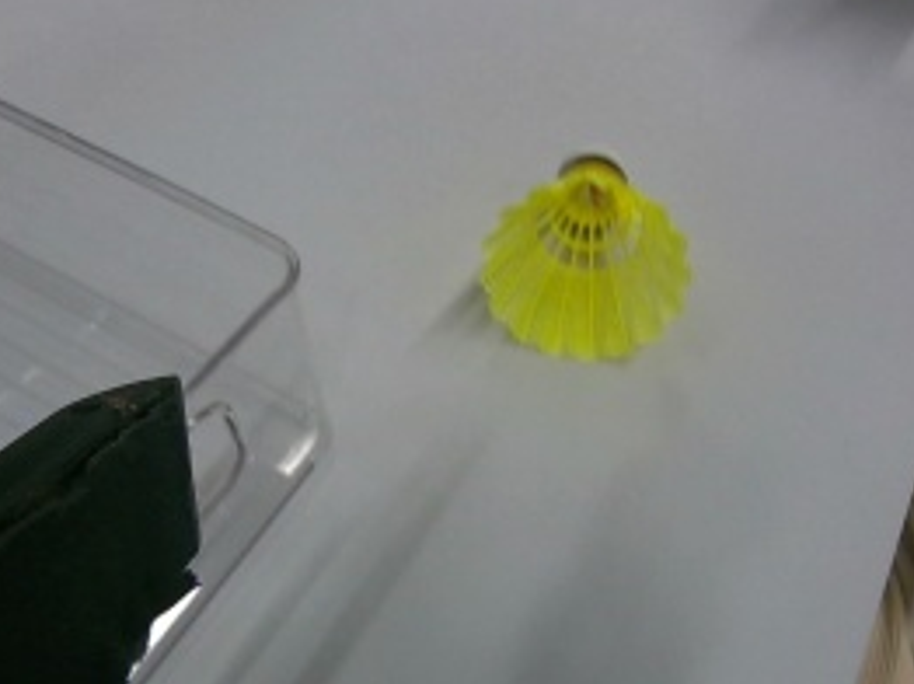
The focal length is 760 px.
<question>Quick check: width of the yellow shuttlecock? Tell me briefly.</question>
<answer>Around 61 mm across.</answer>
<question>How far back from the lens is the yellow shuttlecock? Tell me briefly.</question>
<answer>256 mm, roughly.</answer>
